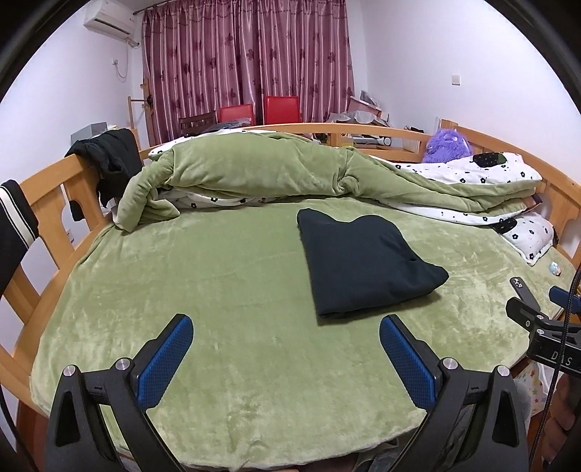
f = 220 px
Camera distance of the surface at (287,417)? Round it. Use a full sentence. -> The distance between the lens and the surface at (287,417) is 25 centimeters.
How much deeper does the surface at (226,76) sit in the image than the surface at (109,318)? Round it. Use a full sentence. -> The depth of the surface at (226,76) exceeds that of the surface at (109,318) by 136 centimeters.
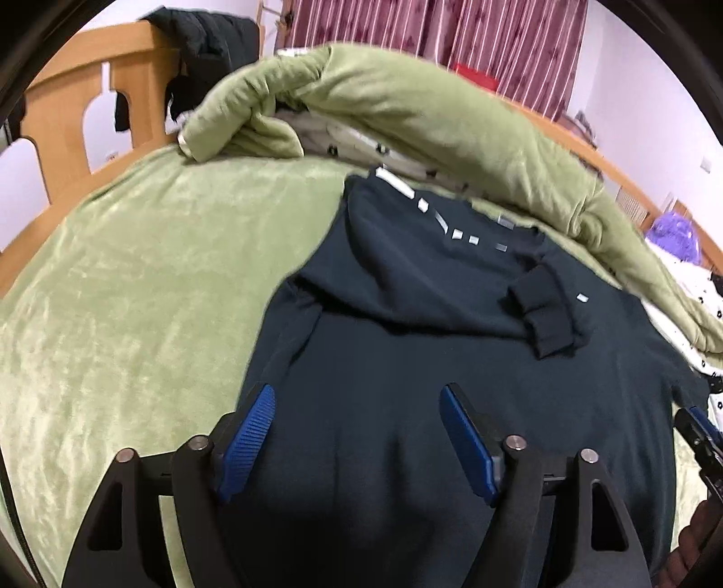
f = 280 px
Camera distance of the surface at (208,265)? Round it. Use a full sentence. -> The distance between the lens and the surface at (208,265) is 25 centimeters.
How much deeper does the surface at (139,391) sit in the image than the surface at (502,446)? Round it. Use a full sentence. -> The depth of the surface at (139,391) exceeds that of the surface at (502,446) by 9 centimeters.
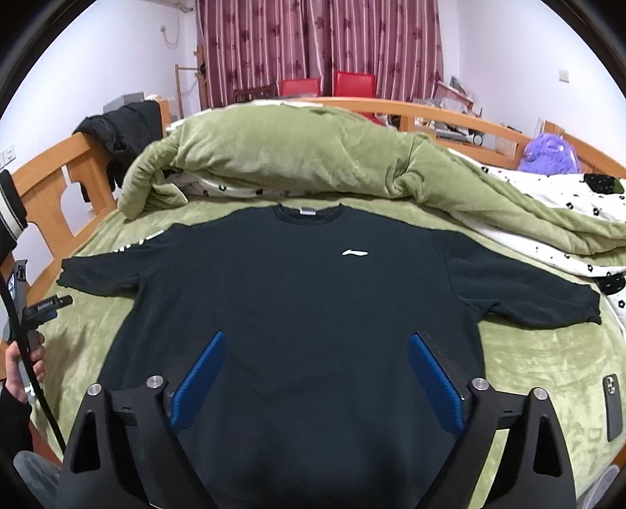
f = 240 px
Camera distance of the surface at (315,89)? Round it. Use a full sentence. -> The distance between the lens and the surface at (315,89) is 165 centimeters.
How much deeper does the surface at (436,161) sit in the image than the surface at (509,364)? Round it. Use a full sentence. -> The depth of the surface at (436,161) exceeds that of the surface at (509,364) by 29 centimeters.
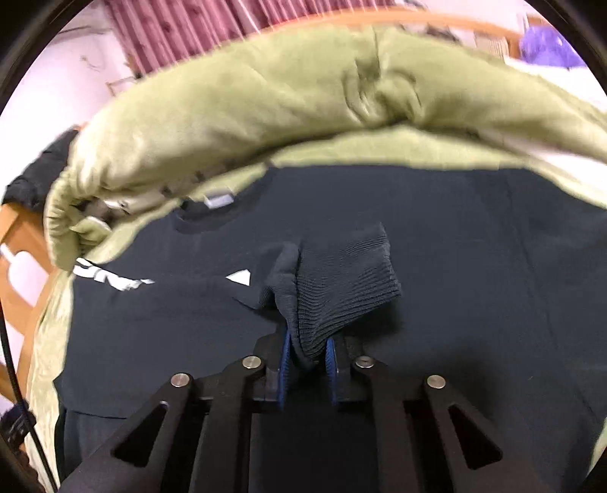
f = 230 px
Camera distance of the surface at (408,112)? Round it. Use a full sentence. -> The distance between the lens and the surface at (408,112) is 26 centimeters.
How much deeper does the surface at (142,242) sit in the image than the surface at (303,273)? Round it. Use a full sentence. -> The depth of the surface at (142,242) exceeds that of the surface at (303,273) by 14 centimeters.
